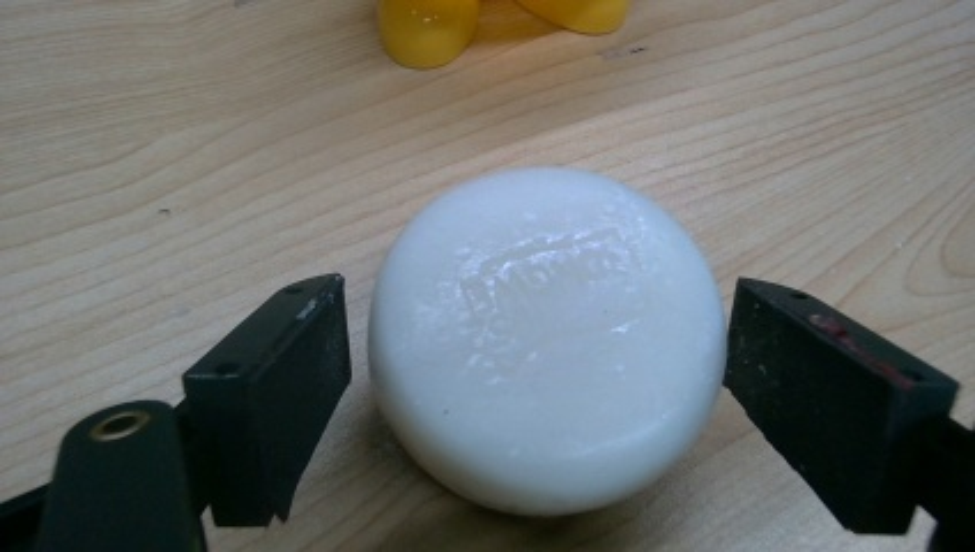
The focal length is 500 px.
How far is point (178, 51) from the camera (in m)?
0.16
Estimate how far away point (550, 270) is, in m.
0.08
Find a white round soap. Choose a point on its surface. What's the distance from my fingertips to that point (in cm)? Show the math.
Where the fingertips would meet: at (530, 309), depth ≈ 11.4 cm
White round soap: at (546, 320), depth ≈ 7.7 cm
Forward = object depth − fingertip depth = 7.7 − 11.4 = -3.7 cm
Right of the fingertips ≈ -0.1 cm
Down from the fingertips ≈ -0.1 cm
Distance = √(forward² + right² + down²) = √((-3.7)² + (-0.1)² + (-0.1)²) = 3.7 cm
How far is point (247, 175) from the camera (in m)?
0.14
